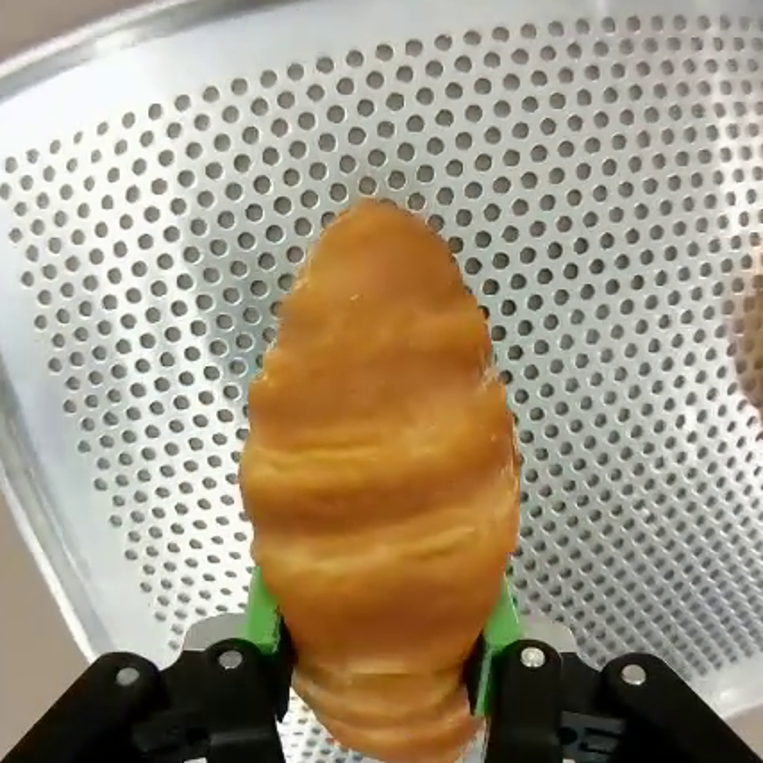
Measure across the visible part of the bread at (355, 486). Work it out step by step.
True span: about 4.9 cm
Endpoints: (242, 486), (517, 486)
Span in pixels = 517 - 242 = 275 px
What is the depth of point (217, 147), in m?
0.166
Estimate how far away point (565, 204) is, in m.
0.175
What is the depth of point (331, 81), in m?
0.160
